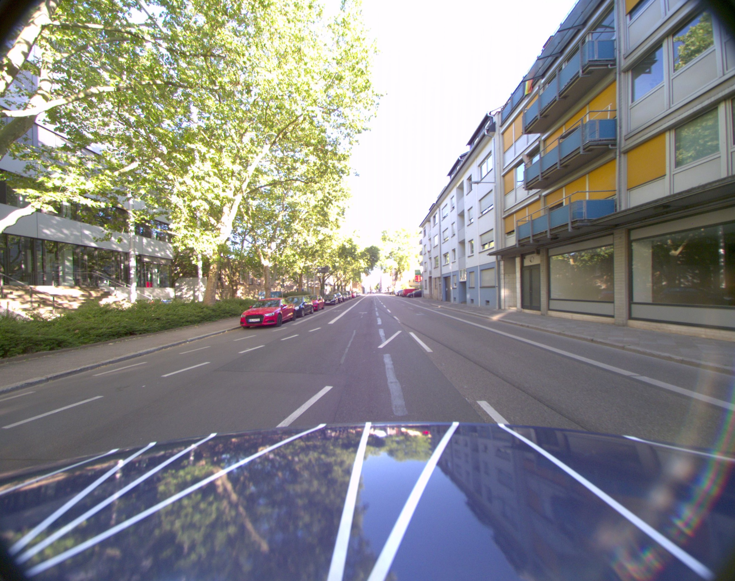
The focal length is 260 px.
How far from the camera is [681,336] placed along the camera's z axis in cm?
733

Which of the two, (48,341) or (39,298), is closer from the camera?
(48,341)

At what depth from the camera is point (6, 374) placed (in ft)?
18.9

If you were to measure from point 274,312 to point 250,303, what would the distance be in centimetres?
867

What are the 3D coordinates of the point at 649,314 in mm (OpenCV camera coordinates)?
(8889, 679, 8188)

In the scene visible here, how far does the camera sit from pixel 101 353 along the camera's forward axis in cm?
772

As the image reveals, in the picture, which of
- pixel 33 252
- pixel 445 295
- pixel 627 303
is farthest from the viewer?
pixel 445 295

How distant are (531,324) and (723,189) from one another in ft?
21.8

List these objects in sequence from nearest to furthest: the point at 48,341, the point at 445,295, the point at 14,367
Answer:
the point at 14,367
the point at 48,341
the point at 445,295

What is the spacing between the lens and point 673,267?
12.7 m

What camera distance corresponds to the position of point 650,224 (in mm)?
7907

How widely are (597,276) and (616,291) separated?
448cm

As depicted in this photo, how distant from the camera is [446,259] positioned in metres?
31.7

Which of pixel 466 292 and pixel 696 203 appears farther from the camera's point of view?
pixel 466 292

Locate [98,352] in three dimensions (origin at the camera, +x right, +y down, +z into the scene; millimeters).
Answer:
(-8211, 1795, 7843)

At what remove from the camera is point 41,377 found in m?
5.67

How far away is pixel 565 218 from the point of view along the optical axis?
31.5 feet

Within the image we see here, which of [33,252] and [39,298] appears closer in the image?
[39,298]

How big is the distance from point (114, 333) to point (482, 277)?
2144 centimetres

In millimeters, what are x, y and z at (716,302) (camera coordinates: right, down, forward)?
(17120, 470, 12706)

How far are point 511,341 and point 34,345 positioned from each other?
43.9ft

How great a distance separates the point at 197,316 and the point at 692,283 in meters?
24.6

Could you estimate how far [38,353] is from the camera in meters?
6.76
